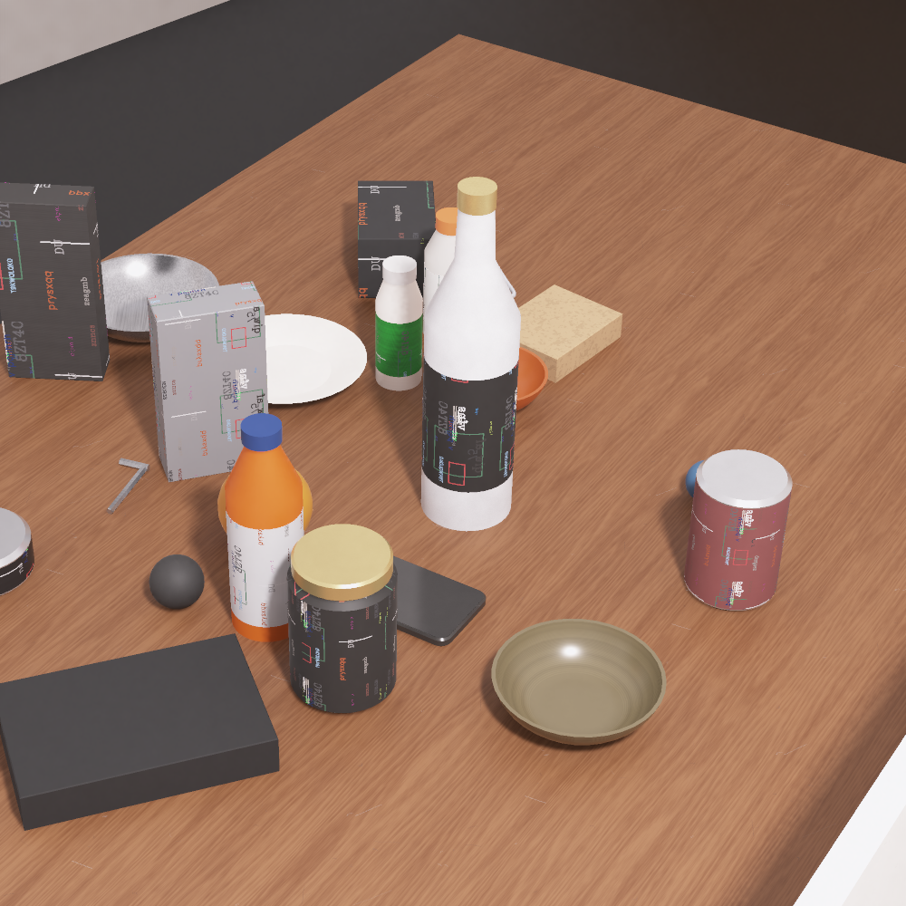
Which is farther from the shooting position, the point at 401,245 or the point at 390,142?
the point at 390,142

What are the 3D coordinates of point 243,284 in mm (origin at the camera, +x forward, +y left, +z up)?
(1649, 173, 140)

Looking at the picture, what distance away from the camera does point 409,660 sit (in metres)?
1.521

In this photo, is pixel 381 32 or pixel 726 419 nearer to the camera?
pixel 726 419

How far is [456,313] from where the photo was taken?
154.0 cm

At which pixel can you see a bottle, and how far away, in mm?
(262, 529), 1469 mm

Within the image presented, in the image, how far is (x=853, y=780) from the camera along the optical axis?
142.9 centimetres

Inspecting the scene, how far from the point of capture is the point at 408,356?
179.6 cm

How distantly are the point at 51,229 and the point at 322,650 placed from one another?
1.678 feet

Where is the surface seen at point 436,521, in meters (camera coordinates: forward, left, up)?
(1.657, 0.014, -0.057)

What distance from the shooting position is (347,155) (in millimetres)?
2183

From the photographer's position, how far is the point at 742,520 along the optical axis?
1519mm

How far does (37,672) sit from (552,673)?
387 millimetres

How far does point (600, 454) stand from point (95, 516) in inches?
17.21

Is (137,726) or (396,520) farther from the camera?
(396,520)

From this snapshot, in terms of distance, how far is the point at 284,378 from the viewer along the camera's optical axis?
182.0 centimetres

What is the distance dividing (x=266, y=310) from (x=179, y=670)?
0.551 metres

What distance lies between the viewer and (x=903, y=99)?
4.431 m
